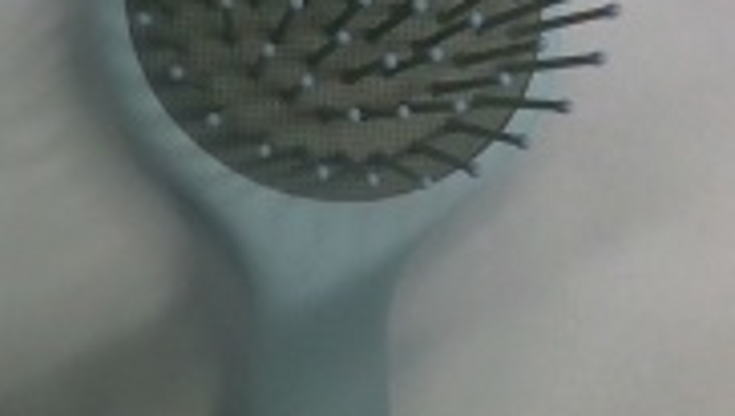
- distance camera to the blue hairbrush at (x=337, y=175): 13.1 cm.
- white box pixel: Not visible.
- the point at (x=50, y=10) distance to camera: 13.9 cm.
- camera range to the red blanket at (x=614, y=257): Red blanket not found.
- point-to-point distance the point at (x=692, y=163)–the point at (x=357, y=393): 7.4 cm.
